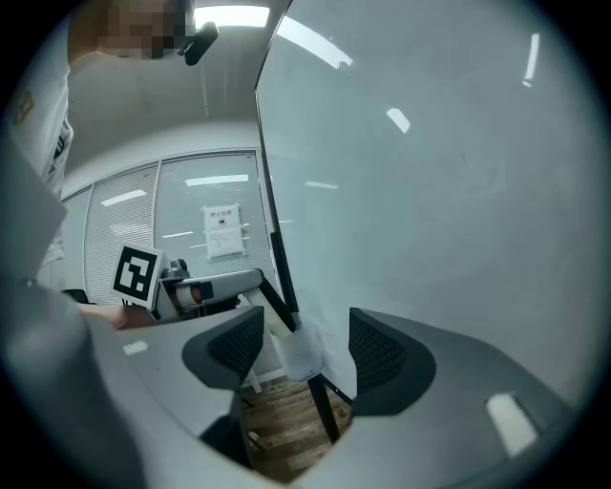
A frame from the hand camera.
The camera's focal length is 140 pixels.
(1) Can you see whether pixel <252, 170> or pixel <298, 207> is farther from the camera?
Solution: Depth comparison of pixel <252, 170> and pixel <298, 207>: the farther is pixel <252, 170>.
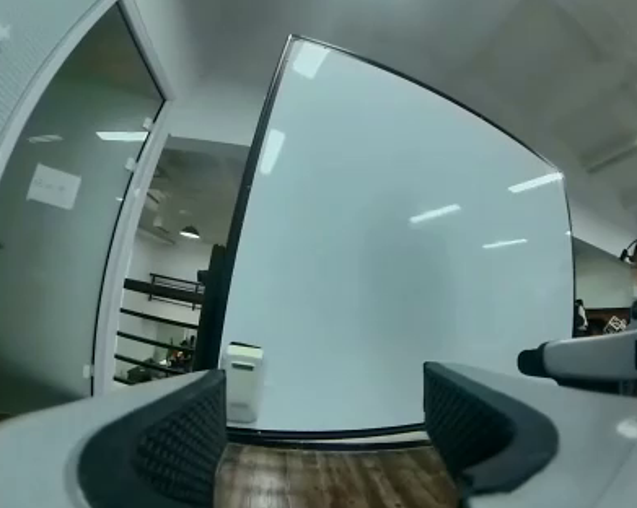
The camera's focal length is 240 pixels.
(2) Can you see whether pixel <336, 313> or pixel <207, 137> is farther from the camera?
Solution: Depth comparison of pixel <336, 313> and pixel <207, 137>: the farther is pixel <207, 137>.
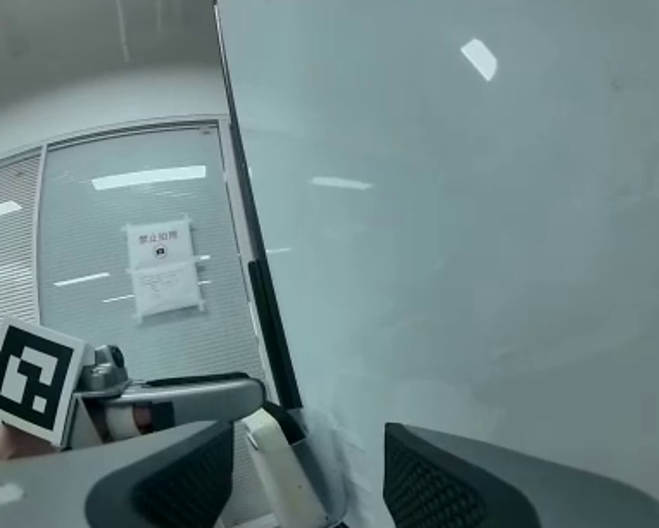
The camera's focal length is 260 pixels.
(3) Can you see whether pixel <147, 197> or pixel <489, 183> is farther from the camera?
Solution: Depth comparison of pixel <147, 197> and pixel <489, 183>: the farther is pixel <147, 197>.
